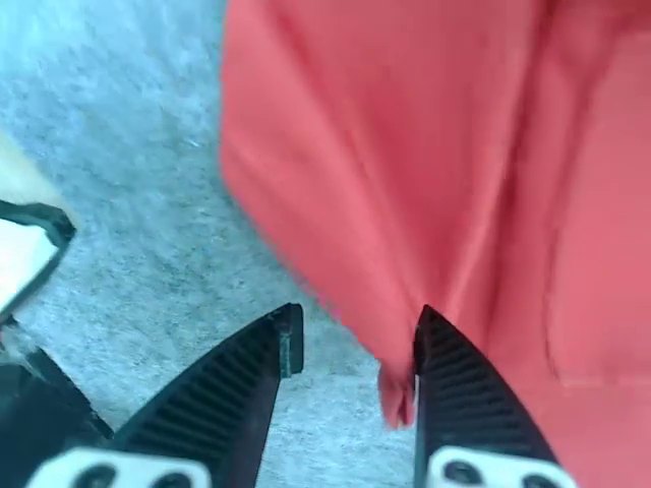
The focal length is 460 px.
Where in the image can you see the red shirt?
(407, 203)

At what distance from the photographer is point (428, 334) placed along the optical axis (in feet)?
0.385

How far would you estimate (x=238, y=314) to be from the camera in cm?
16.8

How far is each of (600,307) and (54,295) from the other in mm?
187

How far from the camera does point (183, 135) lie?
0.414ft

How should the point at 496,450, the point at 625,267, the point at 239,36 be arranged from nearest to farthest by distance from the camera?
the point at 496,450 < the point at 239,36 < the point at 625,267

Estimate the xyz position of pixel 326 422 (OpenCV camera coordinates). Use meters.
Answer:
(0.002, 0.082, 0.209)

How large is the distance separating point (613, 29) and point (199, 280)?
135 millimetres

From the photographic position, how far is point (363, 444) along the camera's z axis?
219mm

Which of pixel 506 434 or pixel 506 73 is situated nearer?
pixel 506 434

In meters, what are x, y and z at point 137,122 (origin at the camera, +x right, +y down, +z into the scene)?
(-0.050, -0.032, 0.125)

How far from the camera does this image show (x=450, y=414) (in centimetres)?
8.9

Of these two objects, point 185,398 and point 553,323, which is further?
point 553,323

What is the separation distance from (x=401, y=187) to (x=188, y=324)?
0.098 metres

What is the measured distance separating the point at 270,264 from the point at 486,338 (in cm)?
7.9

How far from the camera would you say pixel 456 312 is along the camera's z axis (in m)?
0.149

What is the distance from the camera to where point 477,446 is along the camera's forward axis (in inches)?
3.16

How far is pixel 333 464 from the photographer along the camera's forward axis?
9.13 inches
